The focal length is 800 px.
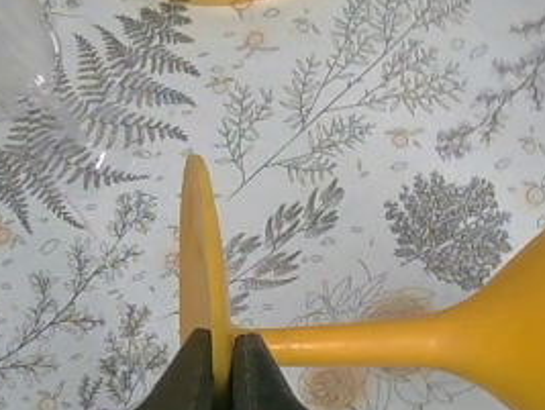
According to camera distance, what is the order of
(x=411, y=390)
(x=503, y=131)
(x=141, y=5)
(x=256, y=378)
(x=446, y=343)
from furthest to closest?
(x=141, y=5) > (x=503, y=131) > (x=411, y=390) > (x=446, y=343) > (x=256, y=378)

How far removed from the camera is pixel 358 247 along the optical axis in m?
0.398

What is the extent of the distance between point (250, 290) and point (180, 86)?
11.9 centimetres

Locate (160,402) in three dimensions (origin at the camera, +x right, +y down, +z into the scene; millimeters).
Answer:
(-15, 26, 102)

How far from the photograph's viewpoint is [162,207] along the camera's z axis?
1.350 ft

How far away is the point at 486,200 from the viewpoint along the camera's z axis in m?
0.401

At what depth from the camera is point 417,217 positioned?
40.1 centimetres

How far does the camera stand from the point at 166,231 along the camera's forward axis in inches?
16.04

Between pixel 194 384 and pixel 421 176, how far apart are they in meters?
0.311

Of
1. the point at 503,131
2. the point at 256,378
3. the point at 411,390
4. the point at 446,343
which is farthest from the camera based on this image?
the point at 503,131

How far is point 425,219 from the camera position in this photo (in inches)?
15.76

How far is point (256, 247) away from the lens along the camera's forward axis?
1.318ft

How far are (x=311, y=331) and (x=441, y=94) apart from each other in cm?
28.7

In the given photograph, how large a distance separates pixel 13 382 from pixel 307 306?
0.500ft

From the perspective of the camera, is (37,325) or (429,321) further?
(37,325)

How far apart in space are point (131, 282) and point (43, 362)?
59 millimetres

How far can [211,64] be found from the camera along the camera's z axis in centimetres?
43.4

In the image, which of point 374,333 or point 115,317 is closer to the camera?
point 374,333

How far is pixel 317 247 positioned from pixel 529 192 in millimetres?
109

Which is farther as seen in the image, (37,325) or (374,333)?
(37,325)

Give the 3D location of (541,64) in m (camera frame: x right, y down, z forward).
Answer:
(0.139, -0.072, 0.421)

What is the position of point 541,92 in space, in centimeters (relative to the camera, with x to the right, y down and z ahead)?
(13.8, -5.7, 41.6)

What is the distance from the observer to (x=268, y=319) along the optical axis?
391mm
